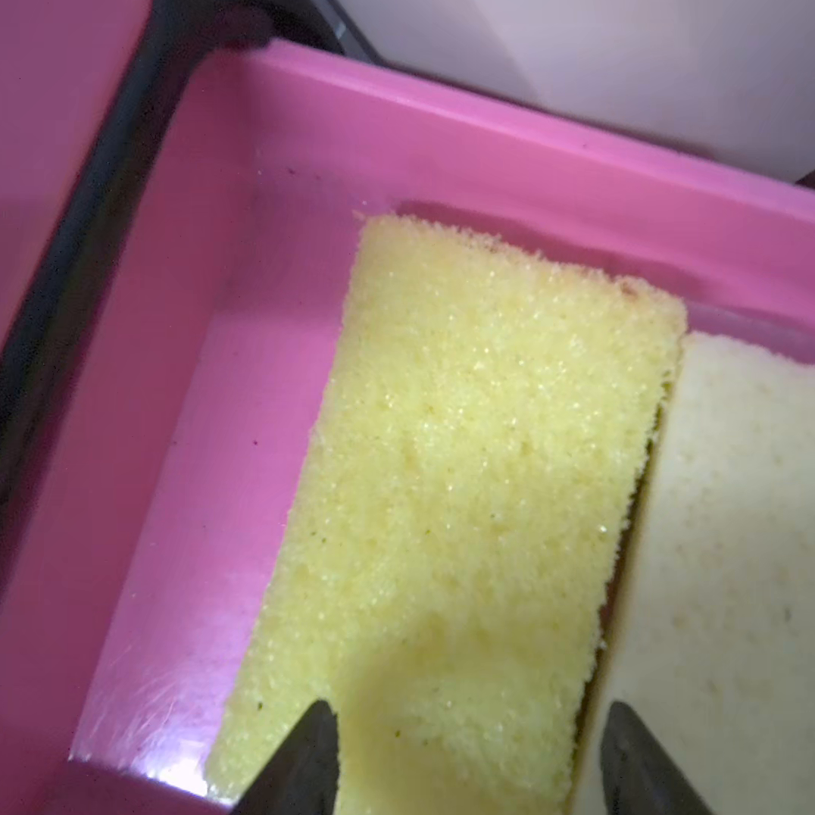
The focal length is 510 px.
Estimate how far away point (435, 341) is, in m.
0.105
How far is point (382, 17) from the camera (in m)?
0.100
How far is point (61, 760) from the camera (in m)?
0.113
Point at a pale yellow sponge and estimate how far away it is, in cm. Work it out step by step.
Pixel: (503, 358)
Edge pixels: (292, 508), (605, 598)
Size in the image = √((605 - 292)² + (598 - 508)²) = 326 px
Real size ≈ 6.4 cm
Distance = focal length · real size / size in the image = 510 · 6.4 / 326 = 10.0 cm
